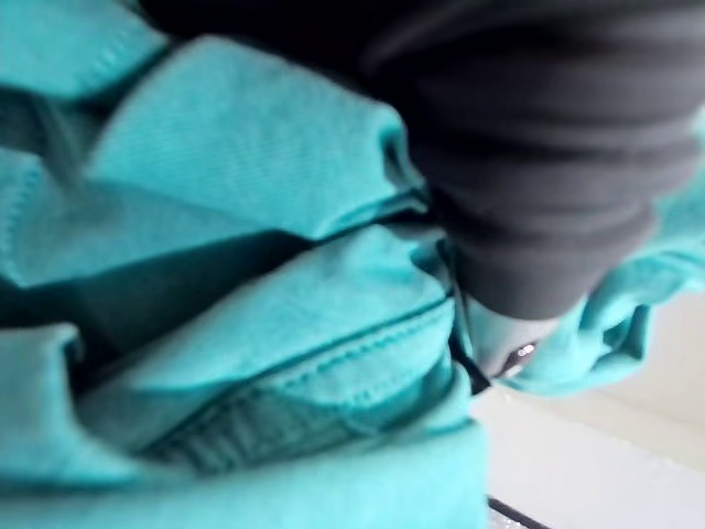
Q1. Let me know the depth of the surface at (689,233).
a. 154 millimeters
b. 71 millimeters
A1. b.

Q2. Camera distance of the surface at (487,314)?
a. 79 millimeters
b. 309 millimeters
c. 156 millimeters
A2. a.

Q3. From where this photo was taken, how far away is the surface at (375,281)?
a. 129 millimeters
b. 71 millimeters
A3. b.

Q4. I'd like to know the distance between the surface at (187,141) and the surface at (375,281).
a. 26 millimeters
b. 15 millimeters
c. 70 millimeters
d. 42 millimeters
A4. d.

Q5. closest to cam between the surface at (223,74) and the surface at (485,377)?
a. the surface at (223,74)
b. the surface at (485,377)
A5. a.

